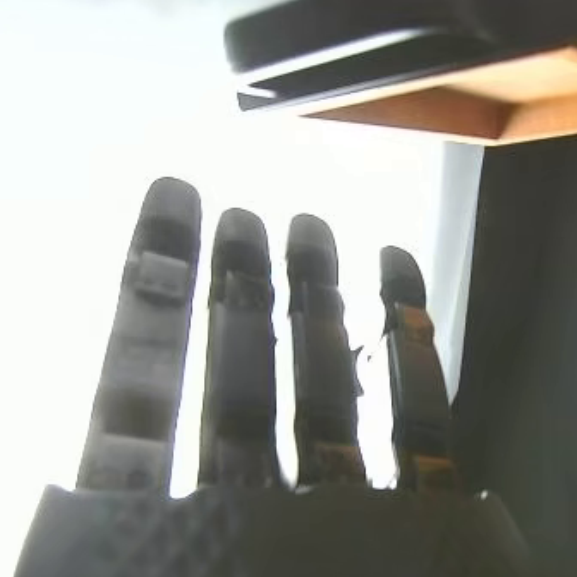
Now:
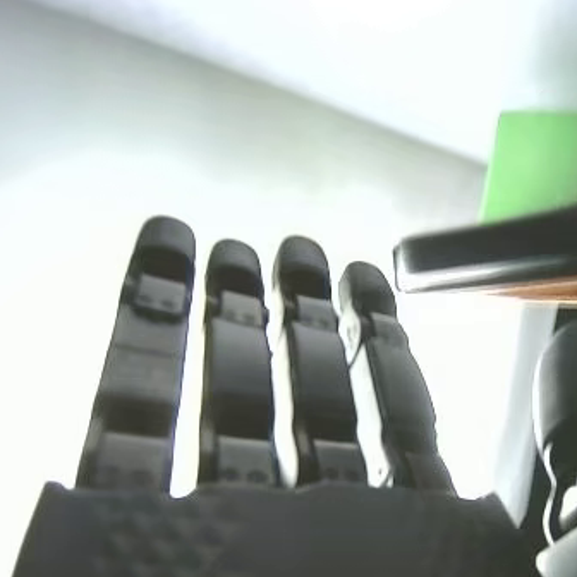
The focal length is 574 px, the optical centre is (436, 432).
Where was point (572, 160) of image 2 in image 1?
out of view
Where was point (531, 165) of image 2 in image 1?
out of view
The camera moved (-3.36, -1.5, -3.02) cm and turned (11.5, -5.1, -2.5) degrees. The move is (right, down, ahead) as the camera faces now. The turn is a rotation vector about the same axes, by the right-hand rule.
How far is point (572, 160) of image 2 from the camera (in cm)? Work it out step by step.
Match in image 1: out of view, so can't triangulate
Depth by eye ≈ 30.3 cm
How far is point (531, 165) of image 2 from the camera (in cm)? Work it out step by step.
Match in image 1: out of view, so can't triangulate
Depth by eye ≈ 31.5 cm
